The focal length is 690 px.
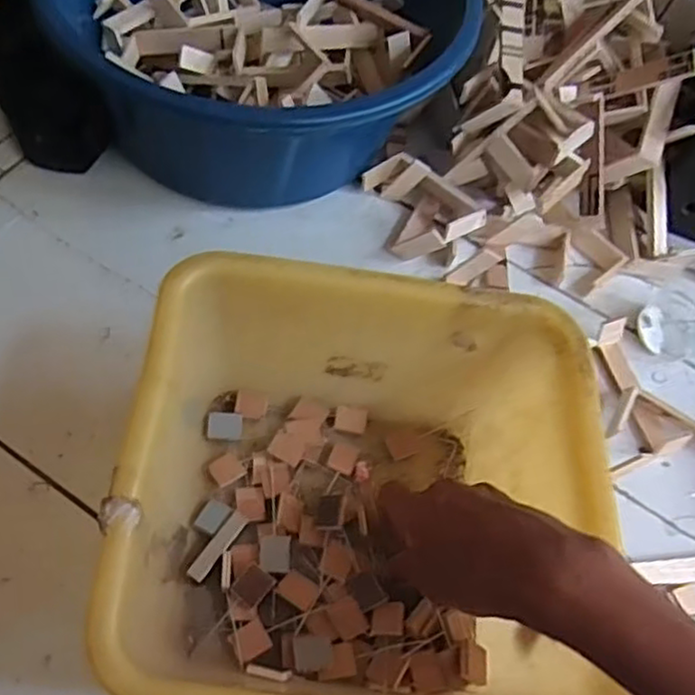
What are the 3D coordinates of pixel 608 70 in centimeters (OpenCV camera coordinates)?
(21.6, -23.2, 65.0)

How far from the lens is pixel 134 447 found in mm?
354

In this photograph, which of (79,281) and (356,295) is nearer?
(356,295)

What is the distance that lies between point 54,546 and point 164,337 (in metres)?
0.17

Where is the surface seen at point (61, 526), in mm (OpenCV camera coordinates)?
(-197, 123, 439)

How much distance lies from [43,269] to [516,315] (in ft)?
1.21

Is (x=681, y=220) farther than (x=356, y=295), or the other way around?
(x=681, y=220)

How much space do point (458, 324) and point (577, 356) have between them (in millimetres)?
74

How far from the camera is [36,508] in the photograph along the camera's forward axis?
44.1 cm

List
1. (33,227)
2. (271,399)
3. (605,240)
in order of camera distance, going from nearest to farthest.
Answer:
(271,399), (33,227), (605,240)

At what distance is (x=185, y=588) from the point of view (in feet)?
1.40

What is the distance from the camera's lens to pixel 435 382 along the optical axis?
0.51m

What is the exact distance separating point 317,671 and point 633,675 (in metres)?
0.18

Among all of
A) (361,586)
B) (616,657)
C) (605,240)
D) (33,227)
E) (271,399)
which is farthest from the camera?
(605,240)

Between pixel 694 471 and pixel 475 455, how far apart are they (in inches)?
7.05

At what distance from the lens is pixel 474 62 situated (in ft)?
2.13

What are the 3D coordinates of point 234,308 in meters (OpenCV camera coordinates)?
(-0.078, -0.025, 0.459)

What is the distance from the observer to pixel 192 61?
1.967 ft

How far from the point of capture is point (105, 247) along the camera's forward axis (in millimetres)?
572

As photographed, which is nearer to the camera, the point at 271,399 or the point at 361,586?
the point at 361,586

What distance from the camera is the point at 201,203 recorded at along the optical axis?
1.999ft

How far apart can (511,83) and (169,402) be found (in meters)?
0.41

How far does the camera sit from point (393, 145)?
2.258 feet
